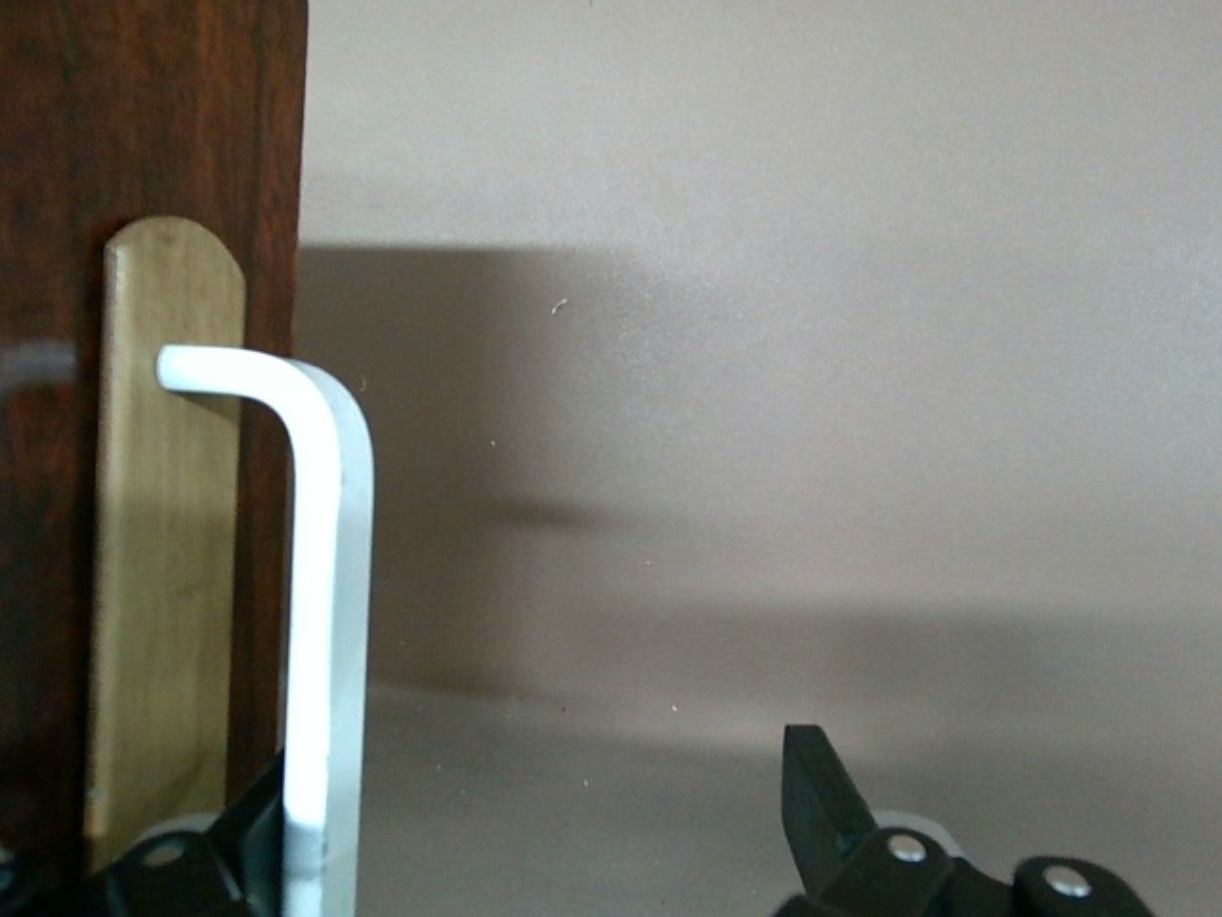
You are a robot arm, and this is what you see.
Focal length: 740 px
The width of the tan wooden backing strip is 0.9 in.
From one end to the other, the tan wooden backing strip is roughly 3.9 in.
